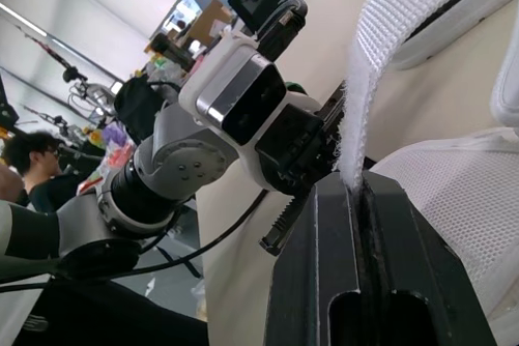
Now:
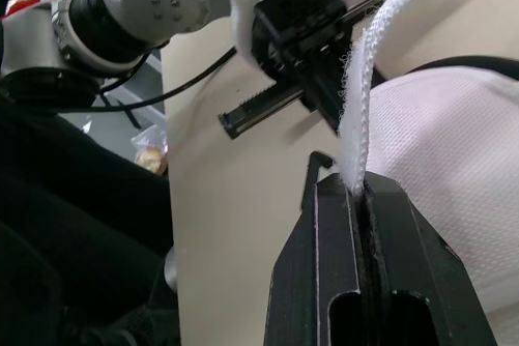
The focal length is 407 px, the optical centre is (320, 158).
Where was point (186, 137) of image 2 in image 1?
[232, 280]
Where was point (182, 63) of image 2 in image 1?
[222, 211]
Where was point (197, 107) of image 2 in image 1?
[238, 249]
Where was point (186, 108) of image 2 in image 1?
[229, 252]
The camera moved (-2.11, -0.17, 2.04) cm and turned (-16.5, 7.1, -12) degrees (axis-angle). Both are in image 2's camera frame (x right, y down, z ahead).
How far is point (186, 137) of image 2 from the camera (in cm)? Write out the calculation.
Same point in image 1: (232, 280)
Lens distortion: small
Corrected for the turn = (232, 280) rotated by (16.5, -7.1, 12) degrees = (170, 136)
Shift in x = 170 − 186 = -16 px
Pixels from centre = 170 − 320 = -150 px
Depth = (focal length × move right − pixels from centre × move ahead) ÷ shift = (407 × (-2.11) − (-150) × 2.04) ÷ (-16) = (-858.77 − (-306)) ÷ (-16) = -552.77 ÷ (-16) = 34.5 cm
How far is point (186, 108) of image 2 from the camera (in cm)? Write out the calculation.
Same point in image 1: (229, 252)
Lens distortion: small
Corrected for the turn = (229, 252) rotated by (16.5, -7.1, 12) degrees = (171, 108)
Shift in x = 171 − 186 = -15 px
Pixels from centre = 171 − 320 = -149 px
Depth = (focal length × move right − pixels from centre × move ahead) ÷ shift = (407 × (-2.11) − (-149) × 2.04) ÷ (-15) = (-858.77 − (-303.96)) ÷ (-15) = -554.81 ÷ (-15) = 37.0 cm
